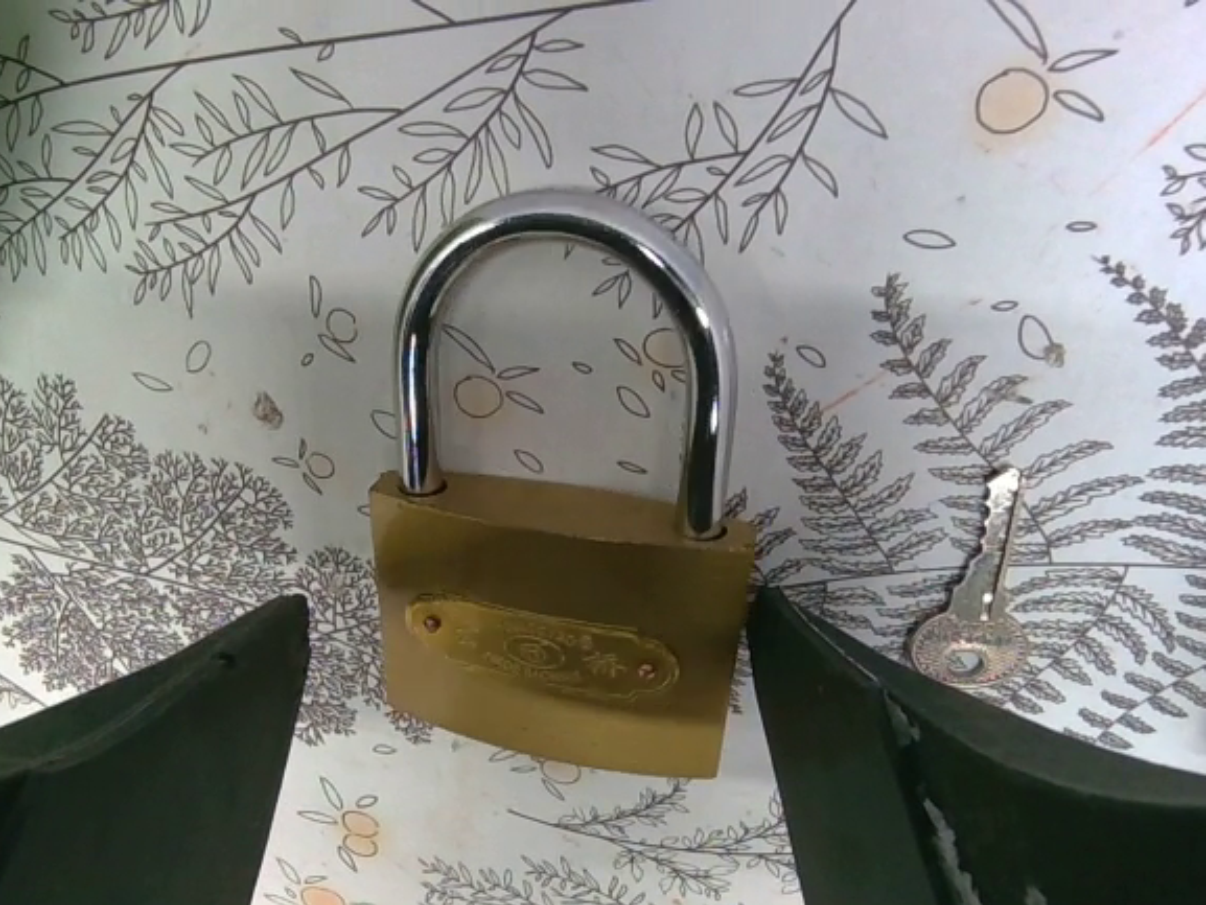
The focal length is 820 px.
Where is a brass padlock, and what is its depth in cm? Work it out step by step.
Location: (563, 617)
Edge pixels: (529, 753), (608, 198)
Apparent size = sqrt((608 - 529)**2 + (753 - 198)**2) = 561 px
Actual size ~ 10.0 cm
Depth = focal length * actual size / apparent size = 820 * 10.0 / 561 = 14.6 cm
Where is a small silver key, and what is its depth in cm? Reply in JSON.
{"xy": [970, 646], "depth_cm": 14.5}
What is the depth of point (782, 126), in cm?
11.4
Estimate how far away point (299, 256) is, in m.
0.138
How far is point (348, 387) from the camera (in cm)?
14.8
